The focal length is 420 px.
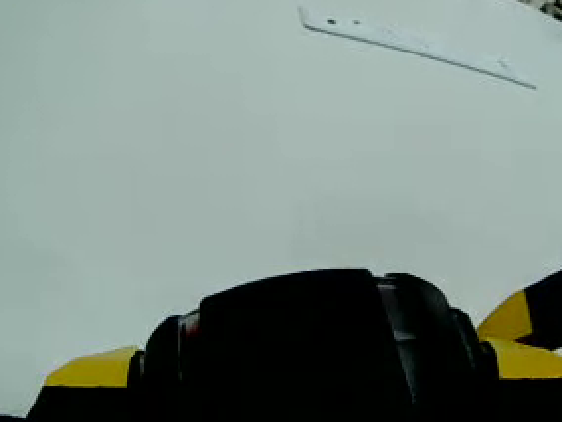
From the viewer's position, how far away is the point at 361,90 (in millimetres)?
290

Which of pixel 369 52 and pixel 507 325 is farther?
pixel 369 52

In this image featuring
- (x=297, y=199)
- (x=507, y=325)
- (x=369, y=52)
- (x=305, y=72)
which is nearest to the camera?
(x=507, y=325)

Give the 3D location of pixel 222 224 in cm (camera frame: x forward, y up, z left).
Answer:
(19.0, -0.7, 2.7)

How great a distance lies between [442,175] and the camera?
24.3cm

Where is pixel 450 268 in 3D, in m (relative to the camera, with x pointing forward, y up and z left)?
(0.197, -0.031, -0.083)

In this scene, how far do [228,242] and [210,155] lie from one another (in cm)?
5.5

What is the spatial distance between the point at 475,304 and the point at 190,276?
13.2 centimetres

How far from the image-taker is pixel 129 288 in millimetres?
160

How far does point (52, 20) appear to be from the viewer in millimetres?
275

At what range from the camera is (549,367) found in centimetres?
8.1

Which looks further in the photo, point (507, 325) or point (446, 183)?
point (446, 183)

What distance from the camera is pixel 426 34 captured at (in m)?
0.40

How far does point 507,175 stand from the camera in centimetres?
25.9

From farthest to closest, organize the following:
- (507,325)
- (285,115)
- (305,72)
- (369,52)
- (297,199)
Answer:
(369,52), (305,72), (285,115), (297,199), (507,325)

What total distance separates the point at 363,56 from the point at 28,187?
0.888ft

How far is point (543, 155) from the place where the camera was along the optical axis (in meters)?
0.29

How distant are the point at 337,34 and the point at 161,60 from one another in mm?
166

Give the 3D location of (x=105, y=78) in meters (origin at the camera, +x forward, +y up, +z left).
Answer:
(0.241, 0.080, 0.114)

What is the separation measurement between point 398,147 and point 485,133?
0.297 ft

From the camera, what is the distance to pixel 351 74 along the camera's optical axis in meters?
0.30

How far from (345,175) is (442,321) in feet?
0.49

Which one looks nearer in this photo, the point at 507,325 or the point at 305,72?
the point at 507,325
